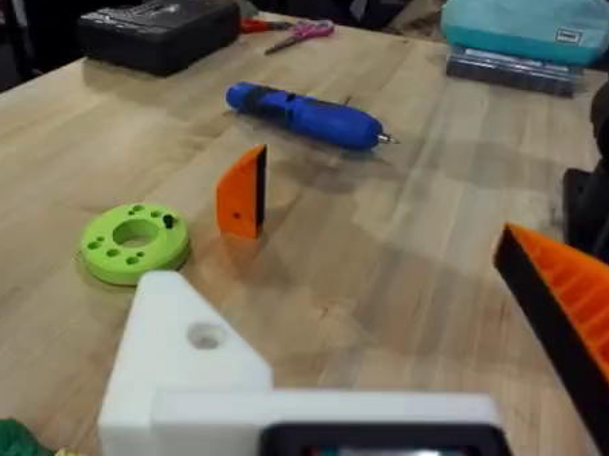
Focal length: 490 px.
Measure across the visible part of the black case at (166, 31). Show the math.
Physical span ≈ 26.9 cm
Edge pixels: (86, 56), (239, 10)
Span in pixels = sqrt((239 - 86)^2 + (56 - 10)^2) = 160 px
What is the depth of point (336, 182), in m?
0.52
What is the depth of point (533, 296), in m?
0.17
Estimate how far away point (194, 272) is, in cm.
40.4
